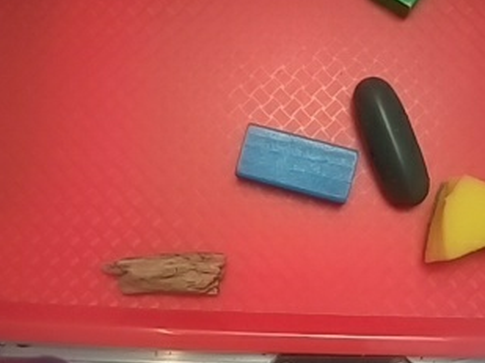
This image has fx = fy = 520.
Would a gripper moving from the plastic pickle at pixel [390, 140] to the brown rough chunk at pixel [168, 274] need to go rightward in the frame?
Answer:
no
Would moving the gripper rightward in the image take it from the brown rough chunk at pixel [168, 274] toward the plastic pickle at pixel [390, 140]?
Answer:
yes
